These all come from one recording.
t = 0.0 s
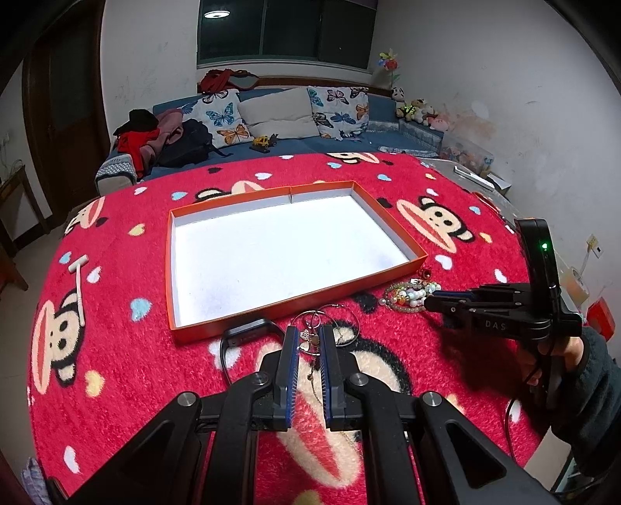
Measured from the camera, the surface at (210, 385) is 180 mm away.
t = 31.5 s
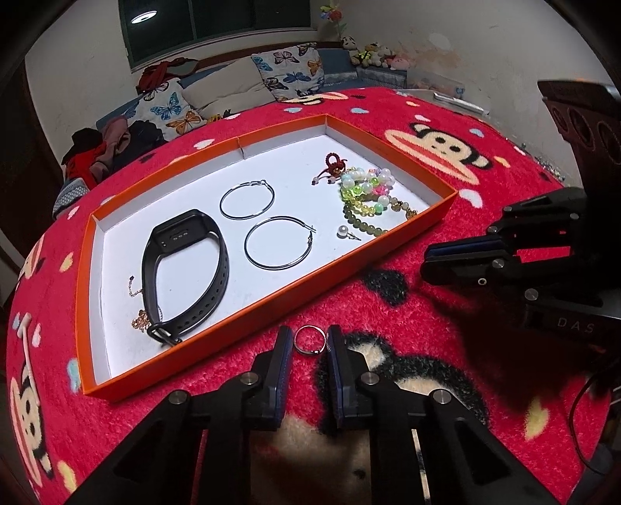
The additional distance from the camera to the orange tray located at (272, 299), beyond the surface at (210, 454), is 69 mm.
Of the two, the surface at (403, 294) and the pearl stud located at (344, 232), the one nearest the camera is the surface at (403, 294).
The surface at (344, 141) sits 250 mm from the camera.
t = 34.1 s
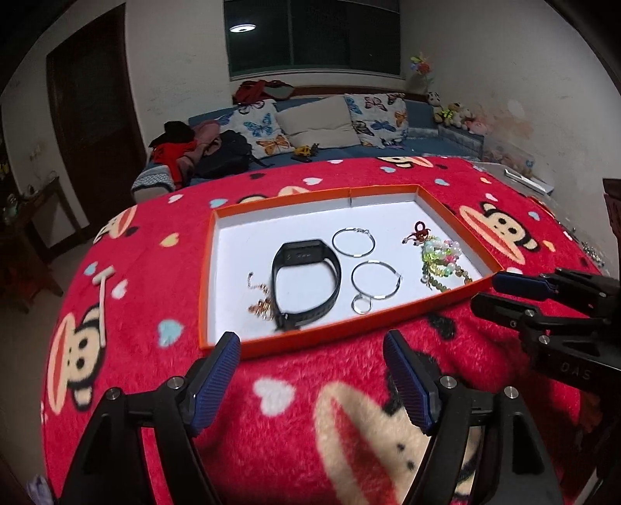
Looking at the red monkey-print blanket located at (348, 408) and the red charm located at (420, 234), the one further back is the red charm.
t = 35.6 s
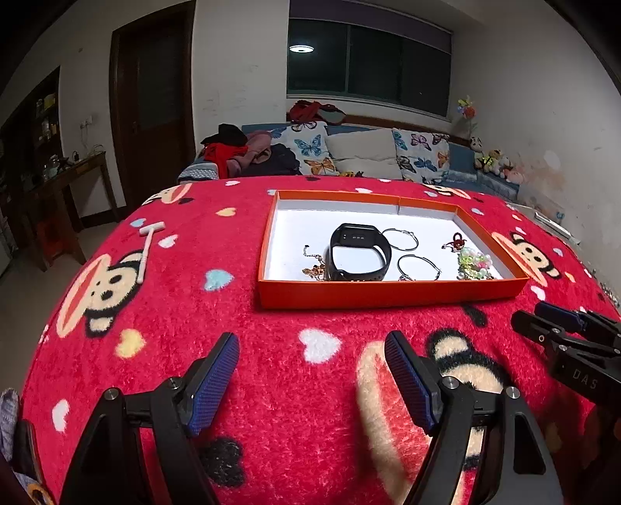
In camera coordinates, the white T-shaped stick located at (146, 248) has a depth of 253 mm.
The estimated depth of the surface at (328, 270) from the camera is 218 mm.
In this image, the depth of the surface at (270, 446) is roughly 109 mm.
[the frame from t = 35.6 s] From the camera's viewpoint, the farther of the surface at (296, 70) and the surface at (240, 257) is the surface at (296, 70).
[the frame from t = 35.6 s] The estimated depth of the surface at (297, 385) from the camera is 143 mm.
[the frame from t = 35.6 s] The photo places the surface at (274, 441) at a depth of 112 mm.
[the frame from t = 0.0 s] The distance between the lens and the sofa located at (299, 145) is 1466 mm.
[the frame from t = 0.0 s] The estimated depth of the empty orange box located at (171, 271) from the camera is 236 mm.
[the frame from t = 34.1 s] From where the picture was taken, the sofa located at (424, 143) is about 1693 mm away.
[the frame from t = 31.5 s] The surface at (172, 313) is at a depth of 139 mm.
